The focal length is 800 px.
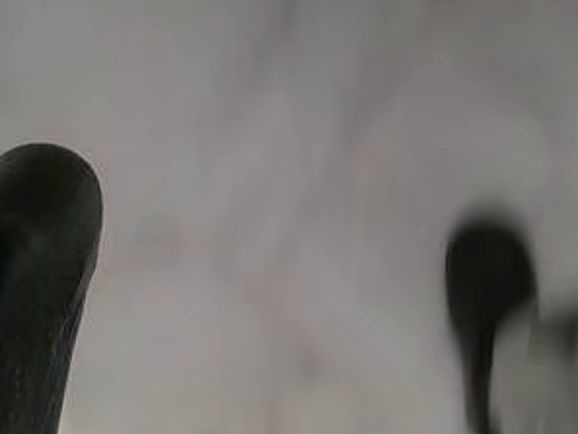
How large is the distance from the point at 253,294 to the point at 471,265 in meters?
0.18

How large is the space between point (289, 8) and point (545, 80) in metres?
0.21

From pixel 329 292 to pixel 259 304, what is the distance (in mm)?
58

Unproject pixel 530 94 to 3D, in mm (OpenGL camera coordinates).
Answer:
(190, 97, -609)

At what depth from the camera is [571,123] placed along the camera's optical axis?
607 millimetres

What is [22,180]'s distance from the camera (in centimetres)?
9.2

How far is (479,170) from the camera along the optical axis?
61.7 cm

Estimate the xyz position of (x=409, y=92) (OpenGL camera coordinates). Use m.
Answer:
(0.096, 0.100, -0.619)

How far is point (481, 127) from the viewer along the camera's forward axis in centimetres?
61.5

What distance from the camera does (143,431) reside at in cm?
66.3

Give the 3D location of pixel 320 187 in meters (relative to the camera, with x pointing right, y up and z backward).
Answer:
(0.024, 0.024, -0.633)

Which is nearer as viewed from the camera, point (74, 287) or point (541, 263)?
point (74, 287)

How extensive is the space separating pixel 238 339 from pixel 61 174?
561mm

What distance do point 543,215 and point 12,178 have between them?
22.48 inches

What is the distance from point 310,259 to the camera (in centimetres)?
63.7

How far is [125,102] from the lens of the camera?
64.8cm

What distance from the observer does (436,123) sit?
2.028 ft

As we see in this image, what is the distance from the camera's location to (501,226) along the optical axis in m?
0.62

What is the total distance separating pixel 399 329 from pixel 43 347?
568mm
